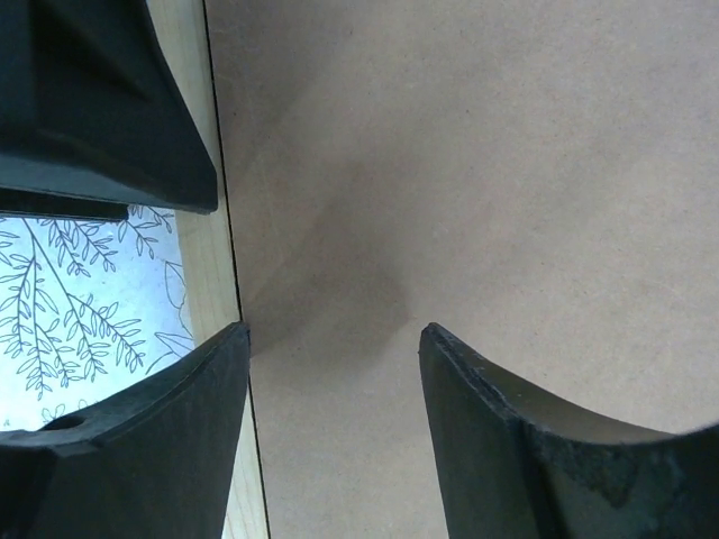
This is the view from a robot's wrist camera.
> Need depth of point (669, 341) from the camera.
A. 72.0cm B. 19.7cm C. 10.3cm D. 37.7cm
B. 19.7cm
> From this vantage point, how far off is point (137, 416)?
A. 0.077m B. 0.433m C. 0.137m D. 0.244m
A. 0.077m
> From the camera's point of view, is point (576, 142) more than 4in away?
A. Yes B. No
A. Yes
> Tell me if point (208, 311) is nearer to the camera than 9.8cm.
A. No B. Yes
A. No
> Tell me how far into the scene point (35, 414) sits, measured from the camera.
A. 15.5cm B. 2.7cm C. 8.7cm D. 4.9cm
A. 15.5cm
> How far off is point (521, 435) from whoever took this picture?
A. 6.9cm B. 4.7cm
A. 6.9cm
